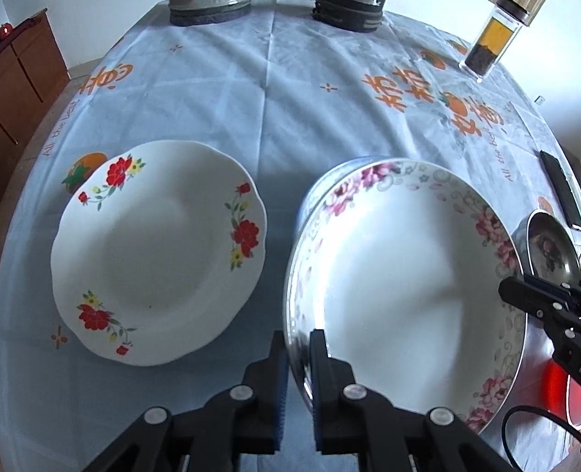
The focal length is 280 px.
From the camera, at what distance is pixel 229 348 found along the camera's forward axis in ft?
0.59

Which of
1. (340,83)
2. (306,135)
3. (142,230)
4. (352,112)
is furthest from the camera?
(340,83)

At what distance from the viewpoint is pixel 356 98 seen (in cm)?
30.7

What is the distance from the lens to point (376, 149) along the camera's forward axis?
27.3 centimetres

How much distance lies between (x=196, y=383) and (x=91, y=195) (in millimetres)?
175

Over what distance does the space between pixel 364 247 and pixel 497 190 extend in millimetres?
267

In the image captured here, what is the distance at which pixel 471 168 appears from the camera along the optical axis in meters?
0.29

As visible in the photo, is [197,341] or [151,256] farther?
[151,256]

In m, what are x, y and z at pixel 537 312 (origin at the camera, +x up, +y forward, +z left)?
(-0.043, 0.120, -0.156)

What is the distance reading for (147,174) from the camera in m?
0.21

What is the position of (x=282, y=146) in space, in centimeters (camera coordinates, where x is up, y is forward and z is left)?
(8.7, 26.1, 0.9)

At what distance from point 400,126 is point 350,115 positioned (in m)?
0.06

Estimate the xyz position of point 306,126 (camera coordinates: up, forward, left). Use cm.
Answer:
(11.4, 27.5, -1.6)

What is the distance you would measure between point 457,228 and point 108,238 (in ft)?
0.88

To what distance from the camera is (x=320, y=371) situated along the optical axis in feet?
0.28

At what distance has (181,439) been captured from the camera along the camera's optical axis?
0.06m

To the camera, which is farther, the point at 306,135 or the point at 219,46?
the point at 219,46

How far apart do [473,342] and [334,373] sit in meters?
0.13

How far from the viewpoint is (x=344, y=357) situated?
13.5 centimetres

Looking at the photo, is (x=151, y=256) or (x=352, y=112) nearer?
(x=151, y=256)

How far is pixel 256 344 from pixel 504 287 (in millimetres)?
181

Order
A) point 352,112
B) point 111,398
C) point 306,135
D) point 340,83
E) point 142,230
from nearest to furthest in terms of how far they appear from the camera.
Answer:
point 111,398
point 142,230
point 306,135
point 352,112
point 340,83

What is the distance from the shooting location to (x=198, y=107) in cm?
27.5
